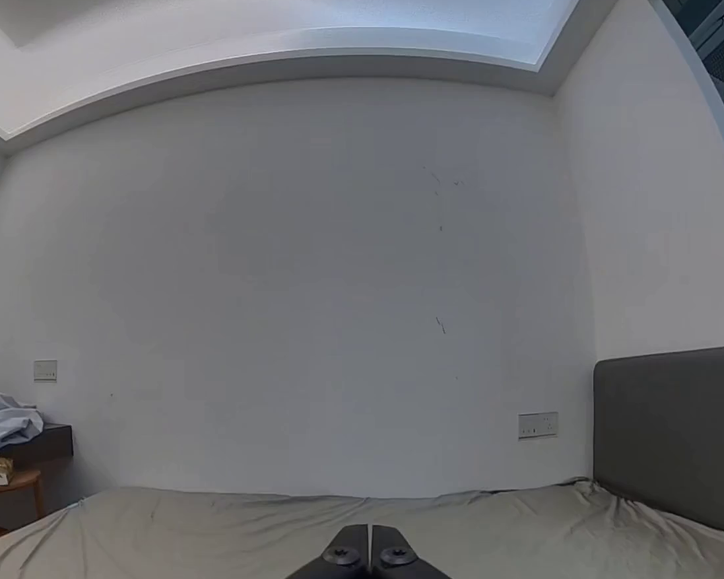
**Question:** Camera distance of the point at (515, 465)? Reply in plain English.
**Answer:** The estimated depth of the point at (515, 465) from the camera is 123.4 cm.

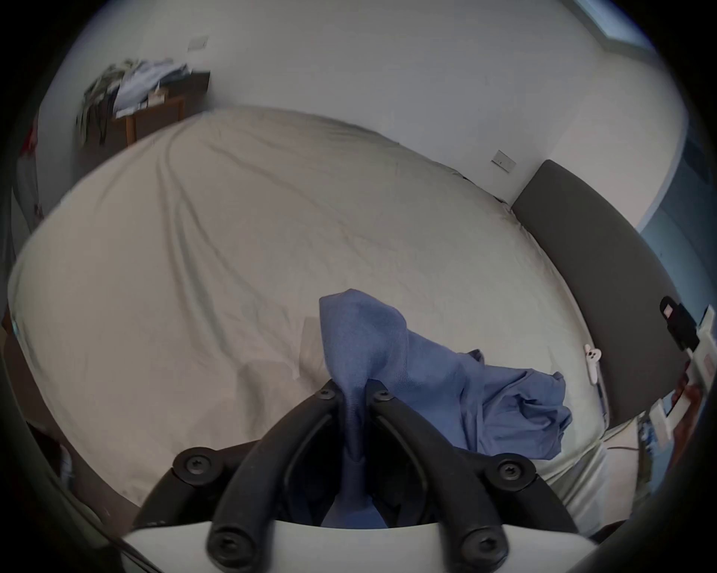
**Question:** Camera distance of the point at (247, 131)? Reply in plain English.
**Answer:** The estimated depth of the point at (247, 131) from the camera is 54.2 cm.

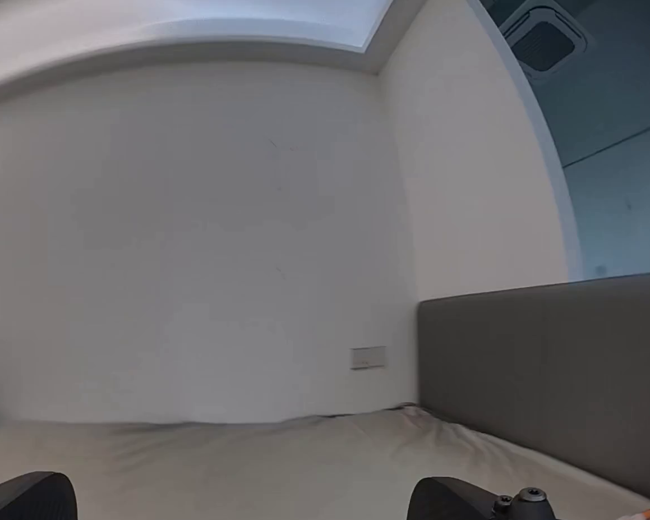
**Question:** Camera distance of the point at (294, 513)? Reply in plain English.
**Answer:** The estimated depth of the point at (294, 513) from the camera is 54.4 cm.

